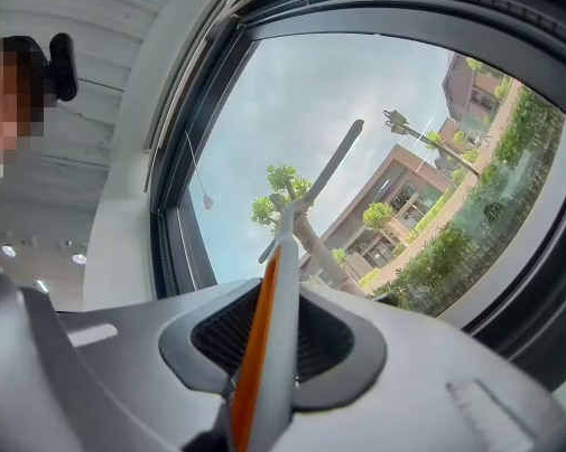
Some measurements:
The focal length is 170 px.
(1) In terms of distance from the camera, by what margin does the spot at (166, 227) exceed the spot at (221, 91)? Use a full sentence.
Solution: How much farther the spot at (166, 227) is than the spot at (221, 91) from the camera: 8 in.
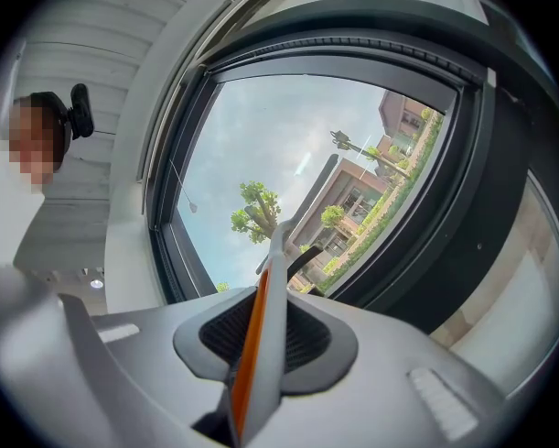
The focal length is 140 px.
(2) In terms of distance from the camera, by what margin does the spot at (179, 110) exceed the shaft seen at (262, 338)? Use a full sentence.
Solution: How much farther the spot at (179, 110) is than the shaft seen at (262, 338) from the camera: 13 in.
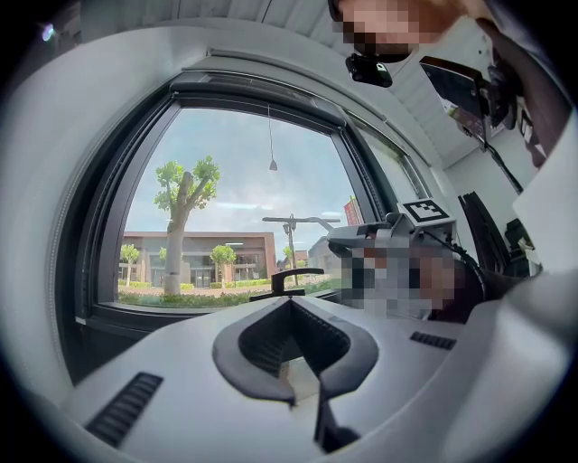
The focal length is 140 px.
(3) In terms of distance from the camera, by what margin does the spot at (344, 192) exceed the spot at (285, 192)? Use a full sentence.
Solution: How much farther the spot at (344, 192) is than the spot at (285, 192) from the camera: 4 in.
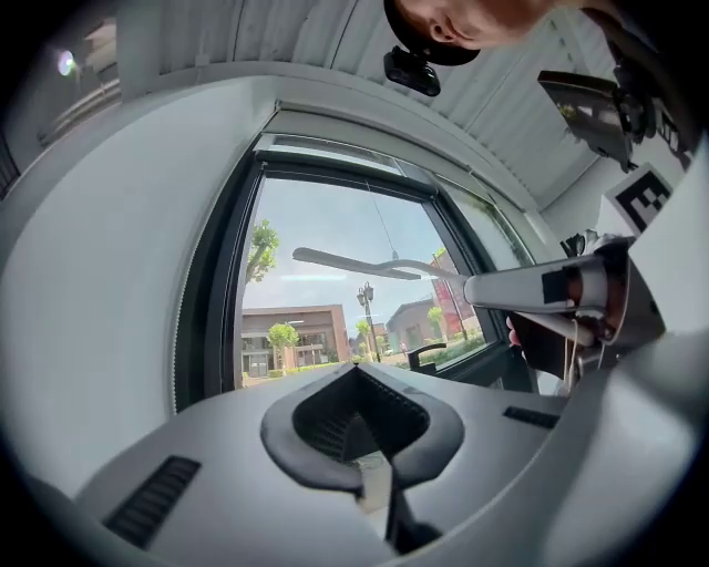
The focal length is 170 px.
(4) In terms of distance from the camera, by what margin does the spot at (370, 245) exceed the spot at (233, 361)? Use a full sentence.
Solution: How much farther the spot at (370, 245) is than the spot at (233, 361) from the camera: 13 in.
